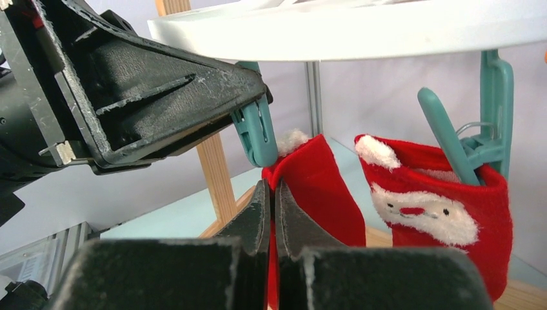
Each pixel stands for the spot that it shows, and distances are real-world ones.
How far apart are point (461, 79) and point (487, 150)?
42.8cm

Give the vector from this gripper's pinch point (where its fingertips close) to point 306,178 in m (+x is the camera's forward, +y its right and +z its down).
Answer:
(0.002, 0.018, -0.004)

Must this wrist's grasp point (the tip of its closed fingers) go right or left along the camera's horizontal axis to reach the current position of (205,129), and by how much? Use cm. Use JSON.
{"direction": "left", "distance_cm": 4.1}

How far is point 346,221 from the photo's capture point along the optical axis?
0.182 metres

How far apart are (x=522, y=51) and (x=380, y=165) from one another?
39.9 cm

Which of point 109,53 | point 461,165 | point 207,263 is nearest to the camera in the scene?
point 207,263

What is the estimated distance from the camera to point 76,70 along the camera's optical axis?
130mm

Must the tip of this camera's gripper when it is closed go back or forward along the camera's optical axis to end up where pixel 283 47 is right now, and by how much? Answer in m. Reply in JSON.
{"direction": "back", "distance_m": 0.042}

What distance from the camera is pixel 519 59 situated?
0.381 m

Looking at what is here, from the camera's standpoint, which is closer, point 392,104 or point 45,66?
point 45,66

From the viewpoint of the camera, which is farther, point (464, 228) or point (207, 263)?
point (464, 228)

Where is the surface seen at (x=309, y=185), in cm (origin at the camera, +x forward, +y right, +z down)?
(15.4, 1.8, 1.7)

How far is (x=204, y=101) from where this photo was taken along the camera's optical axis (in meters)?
0.140

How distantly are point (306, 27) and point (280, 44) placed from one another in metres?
0.013

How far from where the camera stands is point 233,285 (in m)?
0.032

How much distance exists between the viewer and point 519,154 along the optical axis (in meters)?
0.424

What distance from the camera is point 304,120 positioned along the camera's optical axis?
92.4cm

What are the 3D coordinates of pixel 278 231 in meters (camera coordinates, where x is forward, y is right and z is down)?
(0.083, 0.001, 0.023)

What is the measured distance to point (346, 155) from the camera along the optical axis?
0.813 metres

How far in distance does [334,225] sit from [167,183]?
0.713 m

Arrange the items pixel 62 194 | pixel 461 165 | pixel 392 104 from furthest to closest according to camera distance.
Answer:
pixel 62 194
pixel 392 104
pixel 461 165

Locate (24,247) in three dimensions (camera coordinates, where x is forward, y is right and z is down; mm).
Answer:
(683, -623, 228)

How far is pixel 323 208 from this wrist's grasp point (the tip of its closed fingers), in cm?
3.7

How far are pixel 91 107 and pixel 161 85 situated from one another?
0.109ft

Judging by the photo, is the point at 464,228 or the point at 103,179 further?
the point at 103,179

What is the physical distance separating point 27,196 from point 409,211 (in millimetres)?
824

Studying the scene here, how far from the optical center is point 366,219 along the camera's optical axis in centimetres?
60.8
